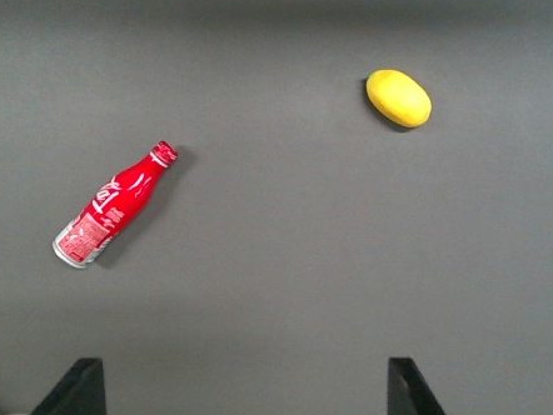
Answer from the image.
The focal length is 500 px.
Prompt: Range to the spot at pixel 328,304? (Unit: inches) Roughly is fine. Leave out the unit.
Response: 24

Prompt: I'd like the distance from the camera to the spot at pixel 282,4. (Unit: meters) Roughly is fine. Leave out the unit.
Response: 0.56

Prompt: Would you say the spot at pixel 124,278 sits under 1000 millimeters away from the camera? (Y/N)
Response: Y.

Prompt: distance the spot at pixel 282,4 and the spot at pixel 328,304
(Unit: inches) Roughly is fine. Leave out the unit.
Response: 14

